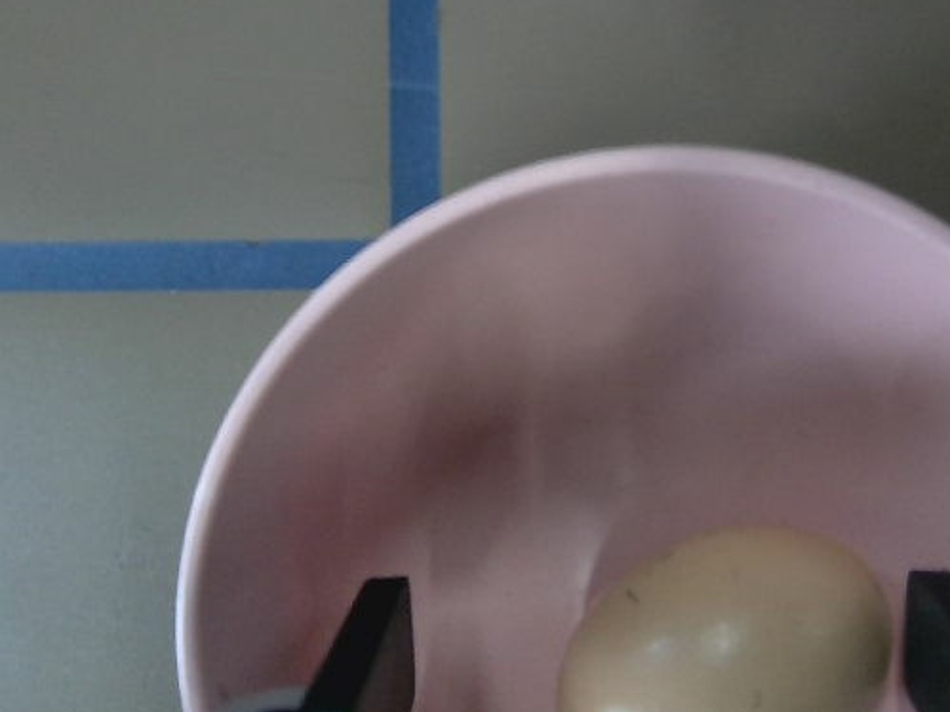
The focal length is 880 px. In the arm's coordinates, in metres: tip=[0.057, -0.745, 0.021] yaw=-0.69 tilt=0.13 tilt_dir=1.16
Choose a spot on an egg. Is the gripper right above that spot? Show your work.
Egg: at (754, 632)
Where the gripper would land: (652, 601)
Gap right in the picture ≈ 0.016 m
Gap up in the picture ≈ 0.003 m
Picture right, in the arm's axes = (cos(yaw), sin(yaw)) = (cos(-0.69), sin(-0.69)) = (0.771, -0.637)
Picture up, in the arm's axes = (-sin(yaw), cos(yaw)) = (0.637, 0.771)
Move = gap right * picture right + gap up * picture up = 0.016 * (0.771, -0.637) + 0.003 * (0.637, 0.771) = (0.014, -0.008) m
New position = tip + move = (0.057, -0.745) + (0.014, -0.008) = (0.071, -0.753) m
Length of the move = sqrt(0.014^2 + (-0.008)^2) = 0.016 m
Lined up (within 0.02 m)? 0.016 < 0.02, so yes
